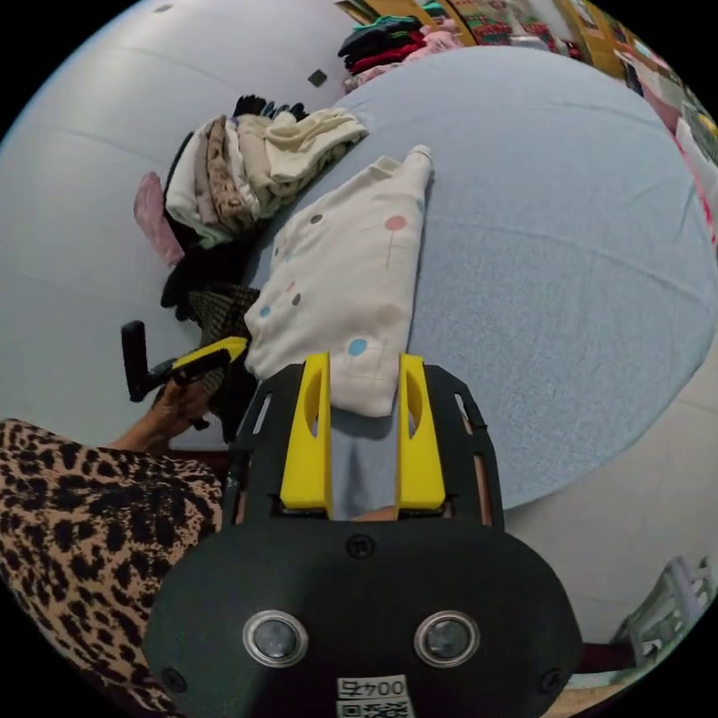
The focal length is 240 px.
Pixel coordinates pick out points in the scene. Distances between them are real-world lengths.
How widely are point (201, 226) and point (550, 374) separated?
0.730 m

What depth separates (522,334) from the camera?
0.161 meters

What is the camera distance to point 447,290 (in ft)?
0.701

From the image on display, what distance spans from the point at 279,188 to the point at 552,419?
671mm

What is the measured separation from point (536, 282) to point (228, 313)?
534mm

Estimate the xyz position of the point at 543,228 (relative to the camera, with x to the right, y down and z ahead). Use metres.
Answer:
(0.166, -0.121, 0.157)

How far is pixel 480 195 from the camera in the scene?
0.201m

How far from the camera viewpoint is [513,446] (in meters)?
0.150

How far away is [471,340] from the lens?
190 mm

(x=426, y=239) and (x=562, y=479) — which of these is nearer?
(x=562, y=479)

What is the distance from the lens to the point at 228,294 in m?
0.503

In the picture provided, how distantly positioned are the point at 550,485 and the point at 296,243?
17.99 inches

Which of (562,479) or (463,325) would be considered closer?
(562,479)

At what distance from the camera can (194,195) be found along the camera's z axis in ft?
1.377

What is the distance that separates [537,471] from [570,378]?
0.239ft

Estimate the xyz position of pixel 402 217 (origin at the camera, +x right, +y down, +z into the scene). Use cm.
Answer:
(4.9, -16.2, 24.3)

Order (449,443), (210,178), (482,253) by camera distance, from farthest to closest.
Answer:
(210,178), (482,253), (449,443)

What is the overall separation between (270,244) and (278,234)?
0.438 feet

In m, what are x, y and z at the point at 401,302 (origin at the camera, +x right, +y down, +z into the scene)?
(0.041, -0.055, 0.224)

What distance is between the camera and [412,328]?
9.14 inches

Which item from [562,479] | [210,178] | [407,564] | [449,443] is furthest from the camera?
[210,178]

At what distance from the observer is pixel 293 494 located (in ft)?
0.197
